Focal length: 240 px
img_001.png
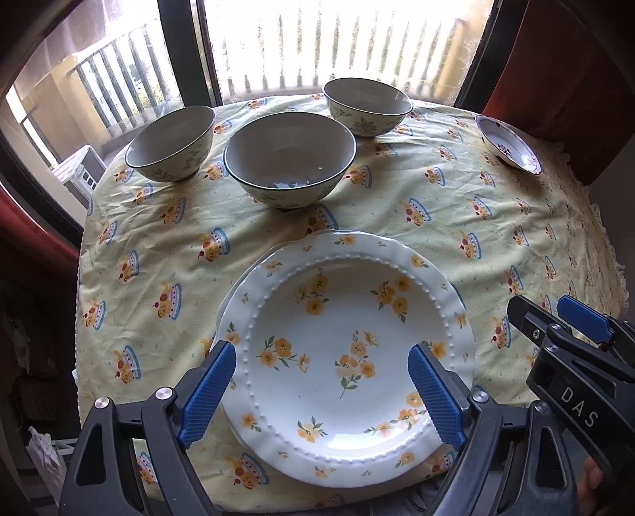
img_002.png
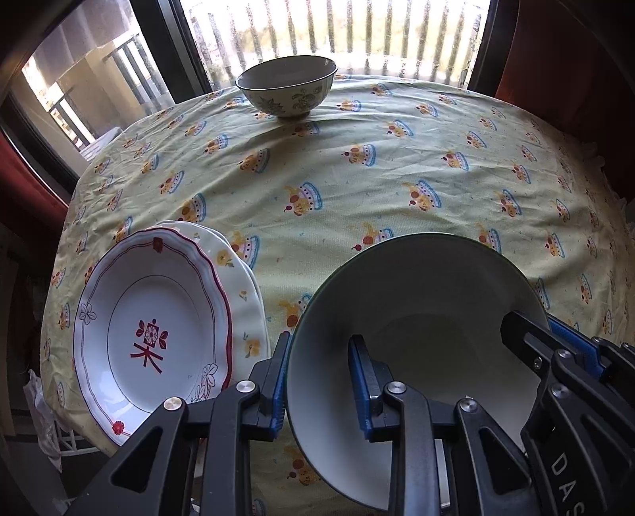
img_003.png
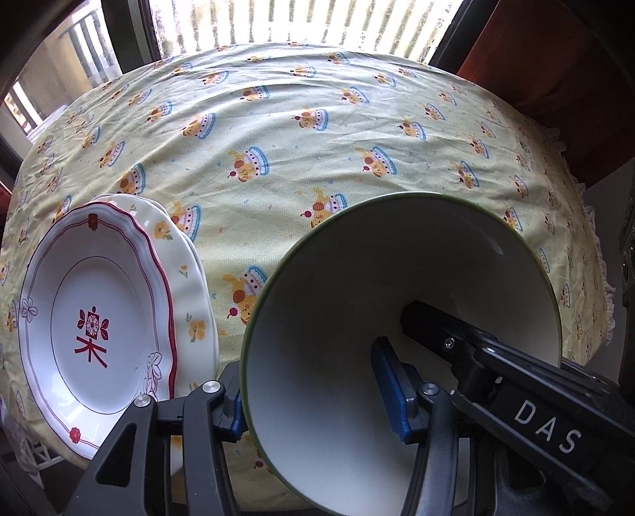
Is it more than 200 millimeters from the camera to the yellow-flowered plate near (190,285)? no
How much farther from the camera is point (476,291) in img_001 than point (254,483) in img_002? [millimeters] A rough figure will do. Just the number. 99
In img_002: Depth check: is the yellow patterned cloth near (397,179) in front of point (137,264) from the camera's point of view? no
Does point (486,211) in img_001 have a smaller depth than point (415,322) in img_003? no
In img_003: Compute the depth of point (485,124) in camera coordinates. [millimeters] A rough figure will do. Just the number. 277
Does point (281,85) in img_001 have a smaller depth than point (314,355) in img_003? no
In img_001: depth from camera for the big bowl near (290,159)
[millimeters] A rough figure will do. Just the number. 243
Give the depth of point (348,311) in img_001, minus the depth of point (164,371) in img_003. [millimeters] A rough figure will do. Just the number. 106
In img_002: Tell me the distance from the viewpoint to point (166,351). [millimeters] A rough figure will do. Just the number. 154
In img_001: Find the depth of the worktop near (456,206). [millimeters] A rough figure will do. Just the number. 280
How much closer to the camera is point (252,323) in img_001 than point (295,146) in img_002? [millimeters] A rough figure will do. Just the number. 76
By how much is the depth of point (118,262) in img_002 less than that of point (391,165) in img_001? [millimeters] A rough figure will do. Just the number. 138
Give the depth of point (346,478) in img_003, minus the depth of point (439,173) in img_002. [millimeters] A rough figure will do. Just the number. -154
